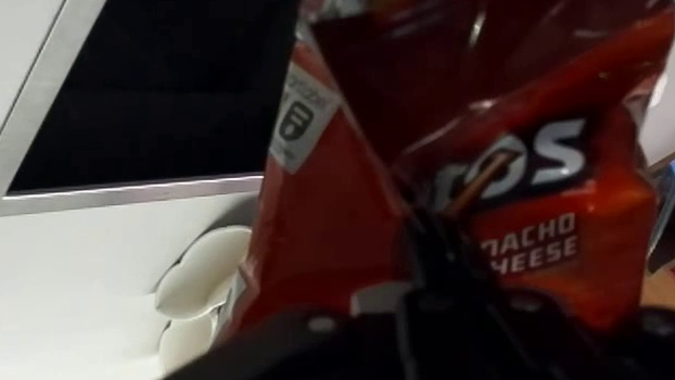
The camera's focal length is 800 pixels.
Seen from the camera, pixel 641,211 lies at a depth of 6.4 in.
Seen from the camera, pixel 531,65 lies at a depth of 5.8 in.
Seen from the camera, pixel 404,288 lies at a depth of 5.9 in.
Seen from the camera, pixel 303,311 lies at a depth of 4.8 in.
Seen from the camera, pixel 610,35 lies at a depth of 5.8 in.
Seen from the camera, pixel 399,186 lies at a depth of 5.9 in.
